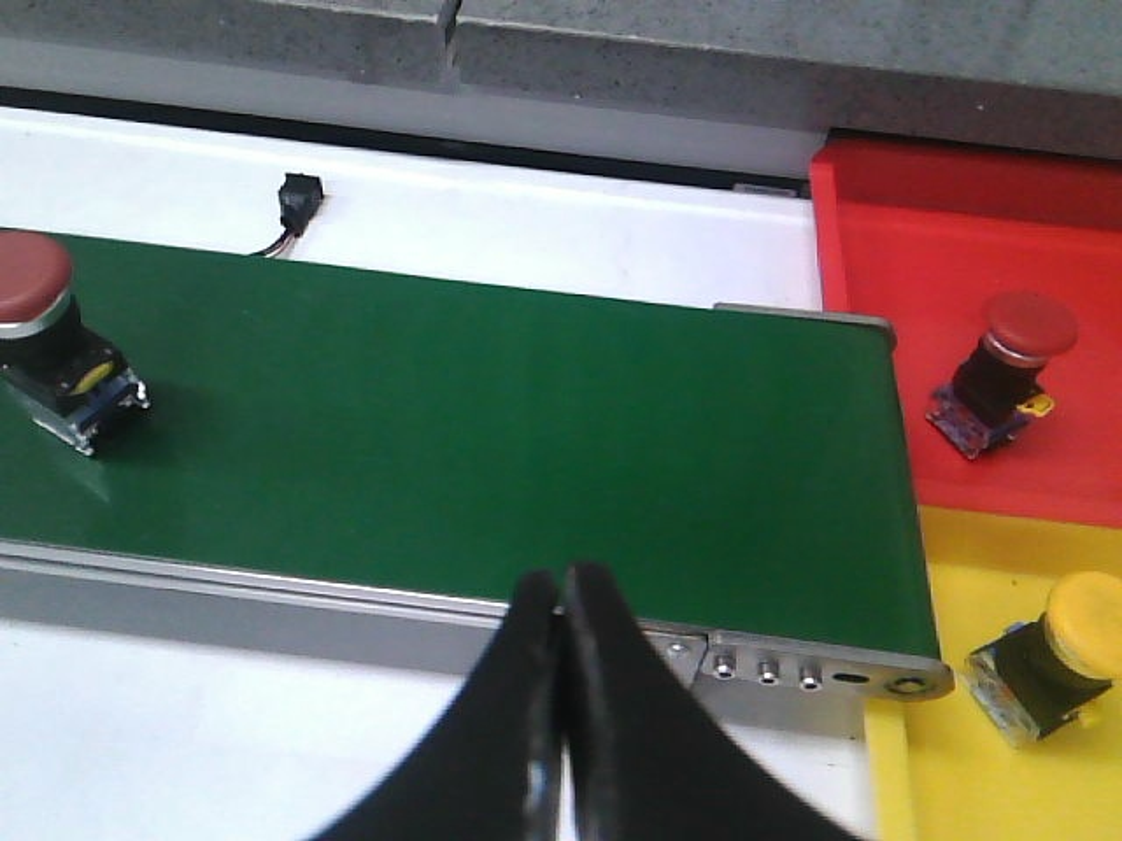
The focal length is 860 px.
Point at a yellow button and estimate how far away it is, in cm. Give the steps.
Position in the image: (1084, 600)
Edge pixels: (1084, 573), (1084, 673)
Span in pixels = 673 - 573 = 100 px
Physical span ~ 3.3 cm
Depth = focal length * physical span / span in pixels = 860 * 3.3 / 100 = 28.4 cm
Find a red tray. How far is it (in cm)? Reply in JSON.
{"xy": [930, 228], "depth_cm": 52.0}
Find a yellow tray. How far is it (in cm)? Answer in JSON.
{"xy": [949, 778], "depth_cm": 32.3}
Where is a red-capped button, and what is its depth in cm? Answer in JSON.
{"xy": [37, 263], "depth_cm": 27.4}
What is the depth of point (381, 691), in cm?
34.0
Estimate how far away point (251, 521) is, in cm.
30.5
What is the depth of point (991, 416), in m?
0.392
